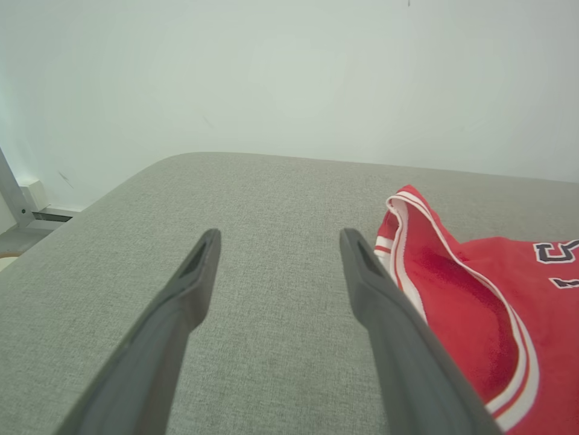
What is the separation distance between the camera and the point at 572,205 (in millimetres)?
365

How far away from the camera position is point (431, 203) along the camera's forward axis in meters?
0.354

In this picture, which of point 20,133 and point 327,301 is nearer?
point 327,301

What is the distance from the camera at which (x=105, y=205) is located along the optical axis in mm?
363

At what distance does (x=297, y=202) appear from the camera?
349 millimetres

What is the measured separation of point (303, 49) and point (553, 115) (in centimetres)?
50.6

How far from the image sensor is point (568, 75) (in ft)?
1.764

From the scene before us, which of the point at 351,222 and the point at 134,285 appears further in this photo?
the point at 351,222

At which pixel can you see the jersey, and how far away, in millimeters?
(523, 314), 188 millimeters

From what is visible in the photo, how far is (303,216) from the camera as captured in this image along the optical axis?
323 mm

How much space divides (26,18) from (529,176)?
45.96 inches

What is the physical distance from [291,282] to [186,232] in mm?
128

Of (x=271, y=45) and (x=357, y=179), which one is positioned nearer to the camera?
(x=357, y=179)

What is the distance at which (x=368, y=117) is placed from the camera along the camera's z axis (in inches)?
24.63

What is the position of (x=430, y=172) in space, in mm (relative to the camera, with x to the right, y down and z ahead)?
(215, -68, 452)

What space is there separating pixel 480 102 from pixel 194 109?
0.599m

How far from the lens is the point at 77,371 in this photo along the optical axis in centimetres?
18.2

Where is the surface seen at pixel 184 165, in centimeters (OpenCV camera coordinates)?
(-17.2, -8.6, 47.6)
